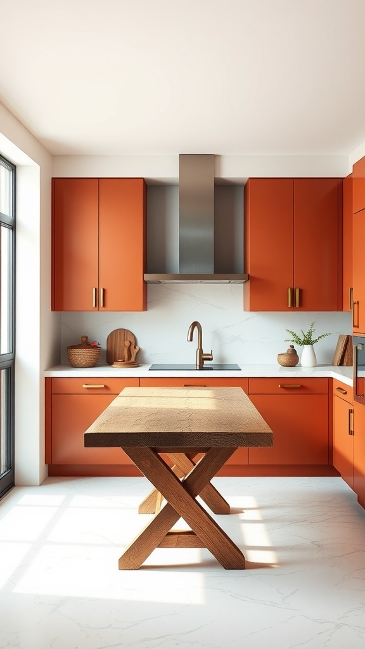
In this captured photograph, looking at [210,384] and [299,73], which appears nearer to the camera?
[299,73]

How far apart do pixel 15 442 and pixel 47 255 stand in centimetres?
150

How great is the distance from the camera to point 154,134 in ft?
13.3

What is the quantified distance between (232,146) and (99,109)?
1.22 meters

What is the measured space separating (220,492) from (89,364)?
59.1 inches

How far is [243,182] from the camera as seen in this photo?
15.9ft

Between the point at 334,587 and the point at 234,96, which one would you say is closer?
the point at 334,587

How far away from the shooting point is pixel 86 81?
3.14 meters

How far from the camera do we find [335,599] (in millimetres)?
2547

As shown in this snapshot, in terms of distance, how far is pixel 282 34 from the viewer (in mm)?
2594

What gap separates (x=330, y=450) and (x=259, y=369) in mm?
842

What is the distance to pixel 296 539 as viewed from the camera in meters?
3.23

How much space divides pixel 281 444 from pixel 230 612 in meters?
2.07

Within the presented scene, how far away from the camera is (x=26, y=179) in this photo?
167 inches

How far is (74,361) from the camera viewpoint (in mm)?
4633

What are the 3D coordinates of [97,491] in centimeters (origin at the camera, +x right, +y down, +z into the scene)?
(-63, 124, 412)

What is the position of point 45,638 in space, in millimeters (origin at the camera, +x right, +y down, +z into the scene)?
(-551, 1262, 2238)

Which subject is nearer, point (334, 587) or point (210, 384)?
point (334, 587)

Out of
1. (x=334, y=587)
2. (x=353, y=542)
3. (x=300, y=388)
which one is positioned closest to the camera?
(x=334, y=587)

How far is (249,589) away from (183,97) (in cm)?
274

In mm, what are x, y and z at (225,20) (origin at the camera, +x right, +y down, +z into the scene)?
(193, -1350, 2475)

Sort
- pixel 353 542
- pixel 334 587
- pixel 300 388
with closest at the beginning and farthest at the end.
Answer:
1. pixel 334 587
2. pixel 353 542
3. pixel 300 388

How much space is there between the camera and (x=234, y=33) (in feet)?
8.48
